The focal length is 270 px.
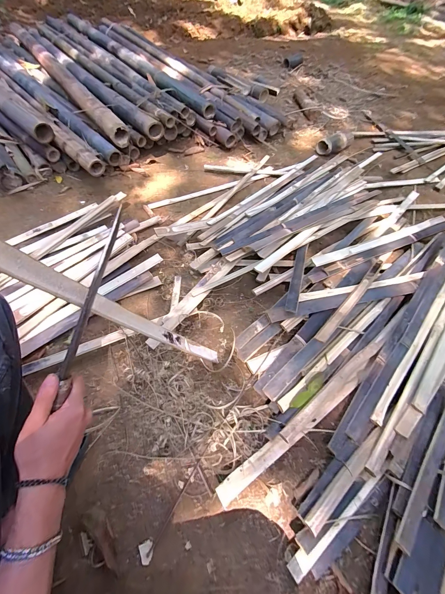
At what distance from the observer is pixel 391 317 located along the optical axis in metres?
0.849

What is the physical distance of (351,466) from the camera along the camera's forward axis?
2.050 ft

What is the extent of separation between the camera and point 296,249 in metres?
0.947

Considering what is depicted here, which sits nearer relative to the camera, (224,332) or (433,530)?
(433,530)

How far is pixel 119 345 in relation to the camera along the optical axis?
75.6cm

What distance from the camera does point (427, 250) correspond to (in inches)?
40.77

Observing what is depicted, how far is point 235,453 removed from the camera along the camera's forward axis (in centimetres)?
62.3

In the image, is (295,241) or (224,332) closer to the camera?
(224,332)

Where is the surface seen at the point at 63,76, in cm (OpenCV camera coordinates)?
(-94.1, -130.9, 141.1)

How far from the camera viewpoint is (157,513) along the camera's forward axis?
592 mm

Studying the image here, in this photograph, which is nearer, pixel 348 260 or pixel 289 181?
pixel 348 260

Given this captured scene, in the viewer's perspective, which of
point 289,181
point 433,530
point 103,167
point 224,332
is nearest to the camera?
point 433,530

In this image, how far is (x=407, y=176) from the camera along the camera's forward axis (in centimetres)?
143.4

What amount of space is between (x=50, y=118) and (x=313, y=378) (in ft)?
5.335

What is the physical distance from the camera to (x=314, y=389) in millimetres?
680

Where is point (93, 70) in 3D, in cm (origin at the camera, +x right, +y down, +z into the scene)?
(-83.4, -147.0, 155.2)

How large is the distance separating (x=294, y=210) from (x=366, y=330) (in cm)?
52.6

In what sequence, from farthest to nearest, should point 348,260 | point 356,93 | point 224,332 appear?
point 356,93, point 348,260, point 224,332

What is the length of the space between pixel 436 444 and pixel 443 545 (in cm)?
16.5

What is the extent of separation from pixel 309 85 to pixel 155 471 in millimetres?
2785

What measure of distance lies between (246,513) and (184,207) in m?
1.008

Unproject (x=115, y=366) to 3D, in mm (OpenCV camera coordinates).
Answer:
(-281, 170, 720)

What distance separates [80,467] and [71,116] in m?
1.506
